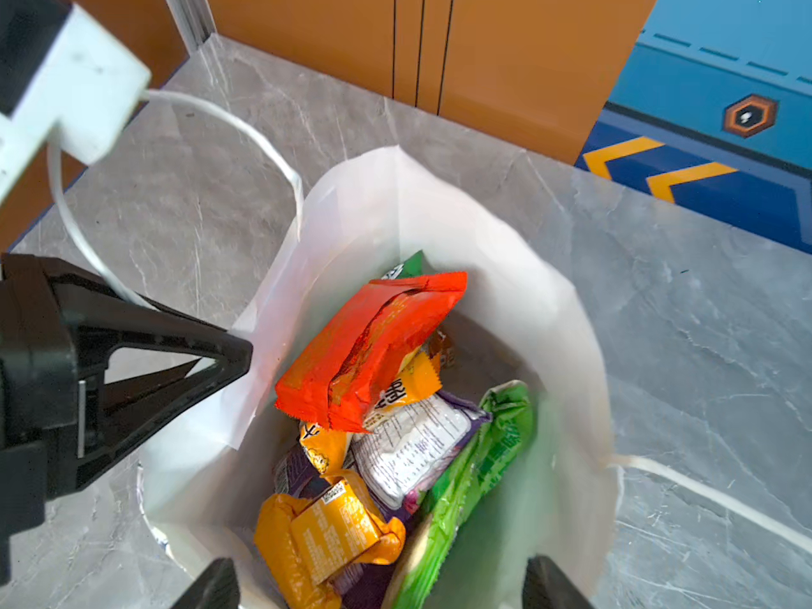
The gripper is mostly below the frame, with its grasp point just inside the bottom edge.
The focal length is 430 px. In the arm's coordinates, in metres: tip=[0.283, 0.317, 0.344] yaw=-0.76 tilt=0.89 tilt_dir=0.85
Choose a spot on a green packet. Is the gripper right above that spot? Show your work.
Green packet: pixel (471, 486)
Spot straight below the gripper: (385, 559)
Offset right in the picture ≈ 0.045 m
Offset up in the picture ≈ 0.032 m
Picture right, in the arm's axes = (cos(yaw), sin(yaw)) = (cos(-0.76), sin(-0.76)) = (0.725, -0.689)
Picture up, in the arm's axes = (-sin(yaw), cos(yaw)) = (0.689, 0.725)
Move = offset right × picture right + offset up × picture up = 0.045 × (0.725, -0.689) + 0.032 × (0.689, 0.725) = (0.055, -0.008) m
Goal = tip + move = (0.283, 0.317) + (0.055, -0.008) = (0.338, 0.309) m
Distance to move = √(0.055² + (-0.008)²) = 0.056 m
Lined up (within 0.02 m)? 0.056 ≥ 0.02, so no
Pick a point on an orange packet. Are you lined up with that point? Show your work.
Orange packet: pixel (332, 545)
Spot straight below the gripper: (385, 559)
Offset right in the picture ≈ -0.026 m
Offset up in the picture ≈ 0.006 m
Picture right, in the arm's axes = (cos(yaw), sin(yaw)) = (cos(-0.76), sin(-0.76)) = (0.725, -0.689)
Picture up, in the arm's axes = (-sin(yaw), cos(yaw)) = (0.689, 0.725)
Move = offset right × picture right + offset up × picture up = -0.026 × (0.725, -0.689) + 0.006 × (0.689, 0.725) = (-0.015, 0.022) m
Goal = tip + move = (0.283, 0.317) + (-0.015, 0.022) = (0.268, 0.339) m
Distance to move = √((-0.015)² + 0.022²) = 0.027 m
Lined up (within 0.02 m)? 0.027 ≥ 0.02, so no
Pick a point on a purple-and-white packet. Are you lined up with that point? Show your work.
Purple-and-white packet: pixel (412, 453)
Spot straight below the gripper: (385, 559)
Offset right in the picture ≈ 0.014 m
Offset up in the picture ≈ 0.046 m
Picture right, in the arm's axes = (cos(yaw), sin(yaw)) = (cos(-0.76), sin(-0.76)) = (0.725, -0.689)
Picture up, in the arm's axes = (-sin(yaw), cos(yaw)) = (0.689, 0.725)
Move = offset right × picture right + offset up × picture up = 0.014 × (0.725, -0.689) + 0.046 × (0.689, 0.725) = (0.042, 0.024) m
Goal = tip + move = (0.283, 0.317) + (0.042, 0.024) = (0.325, 0.341) m
Distance to move = √(0.042² + 0.024²) = 0.048 m
Lined up (within 0.02 m)? 0.048 ≥ 0.02, so no
